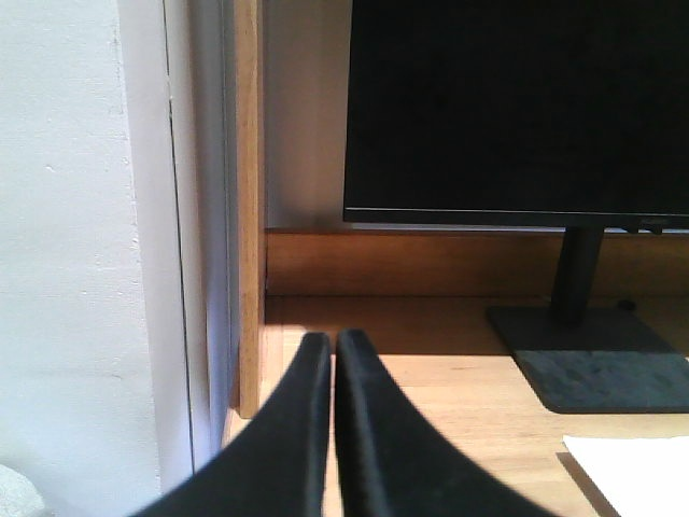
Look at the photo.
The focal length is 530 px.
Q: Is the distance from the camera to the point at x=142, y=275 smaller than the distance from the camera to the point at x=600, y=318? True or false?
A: True.
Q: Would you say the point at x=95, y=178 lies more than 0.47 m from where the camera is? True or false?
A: False.
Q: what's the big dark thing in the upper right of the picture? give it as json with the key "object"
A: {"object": "monitor"}
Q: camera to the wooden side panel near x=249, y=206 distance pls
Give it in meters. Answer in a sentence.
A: The depth is 0.374 m.
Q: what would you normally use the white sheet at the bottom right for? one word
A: writing
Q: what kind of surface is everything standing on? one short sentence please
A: it's a light wooden desk or tabletop.
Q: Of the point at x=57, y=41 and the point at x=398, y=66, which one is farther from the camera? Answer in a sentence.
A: I think the point at x=398, y=66.
